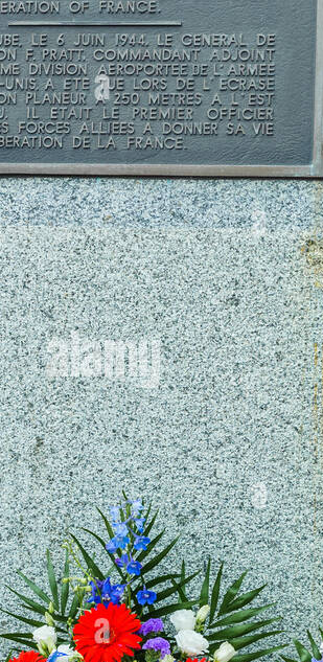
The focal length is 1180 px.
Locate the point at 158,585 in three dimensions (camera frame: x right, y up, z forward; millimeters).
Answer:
(-9, -759, 3487)

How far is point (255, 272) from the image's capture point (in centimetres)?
347

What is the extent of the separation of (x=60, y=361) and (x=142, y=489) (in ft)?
1.52

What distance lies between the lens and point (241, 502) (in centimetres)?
352

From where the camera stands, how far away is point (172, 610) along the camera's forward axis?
3324 millimetres

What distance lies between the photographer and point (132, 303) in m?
3.50

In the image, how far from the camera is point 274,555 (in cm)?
352

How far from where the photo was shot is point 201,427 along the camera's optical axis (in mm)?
3522

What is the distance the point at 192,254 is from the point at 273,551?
0.92m

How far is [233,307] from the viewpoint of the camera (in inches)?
137

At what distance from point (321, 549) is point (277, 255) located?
2.89 ft

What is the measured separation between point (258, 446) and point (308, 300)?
45 cm

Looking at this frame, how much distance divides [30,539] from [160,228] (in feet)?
3.38

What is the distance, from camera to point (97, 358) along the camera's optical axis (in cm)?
352

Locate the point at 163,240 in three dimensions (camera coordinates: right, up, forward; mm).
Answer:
(5, 264, 3471)

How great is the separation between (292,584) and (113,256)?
3.66 feet

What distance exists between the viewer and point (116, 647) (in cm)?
303

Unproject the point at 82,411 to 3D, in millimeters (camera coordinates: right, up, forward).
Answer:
(-240, -243, 3547)
